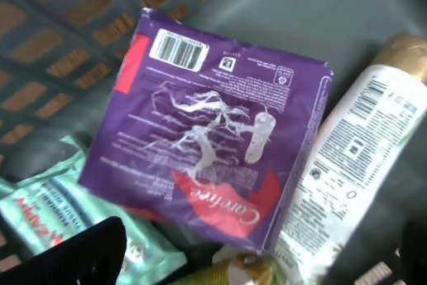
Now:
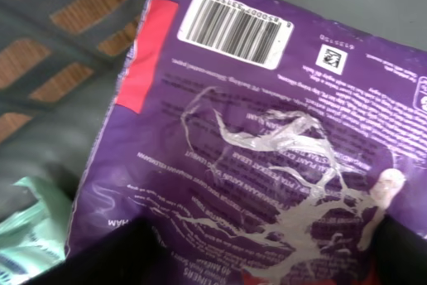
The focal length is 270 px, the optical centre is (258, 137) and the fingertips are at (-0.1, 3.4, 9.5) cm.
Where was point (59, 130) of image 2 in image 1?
[87, 108]
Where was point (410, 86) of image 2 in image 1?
[272, 72]
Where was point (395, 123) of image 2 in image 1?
[262, 92]
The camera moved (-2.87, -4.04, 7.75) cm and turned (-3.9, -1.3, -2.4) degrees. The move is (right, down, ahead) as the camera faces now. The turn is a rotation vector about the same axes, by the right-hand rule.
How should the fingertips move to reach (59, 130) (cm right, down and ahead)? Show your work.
In image 1: (87, 108)
Lens distortion: small
Without the rotation = (87, 108) rotated by (3.9, 1.3, 2.4) degrees = (95, 83)
Disparity in y = 83 - 130 = -47 px
Pixels from centre = 83 - 137 = -54 px
Depth = (focal length * move down - pixels from centre * move ahead) / disparity = (270 * (-4.04) - (-54) * 7.75) / (-47) = (-1090.8 - (-418.5)) / (-47) = -672.3 / (-47) = 14.3 cm
Right of the camera ~ -10.7 cm
Down from the camera ~ -0.4 cm
Offset = (right, down, depth) - fingertips = (-10.7, -0.4, 14.3) - (-0.1, 3.4, 9.5) = (-10.6, -3.8, 4.8) cm
Is that point where the fingertips would close? no
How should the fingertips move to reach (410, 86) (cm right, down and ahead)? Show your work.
In image 1: (272, 72)
Lens distortion: small
Without the rotation = (272, 72) rotated by (3.9, 1.3, 2.4) degrees = (282, 53)
Disparity in x = 282 - 410 = -128 px
Pixels from centre = 282 - 258 = 24 px
Depth = (focal length * move right - pixels from centre * move ahead) / disparity = (270 * (-2.87) - 24 * 7.75) / (-128) = (-774.9 - 186) / (-128) = -960.9 / (-128) = 7.5 cm
Right of the camera = (x - centre x) * depth / focal length = (410 - 258) * 7.5 / 270 = 4.2 cm
Down from the camera = (y - centre y) * depth / focal length = (86 - 137) * 7.5 / 270 = -1.4 cm
Offset = (right, down, depth) - fingertips = (4.2, -1.4, 7.5) - (-0.1, 3.4, 9.5) = (4.3, -4.8, -2.0) cm
Is that point where the fingertips would close? no
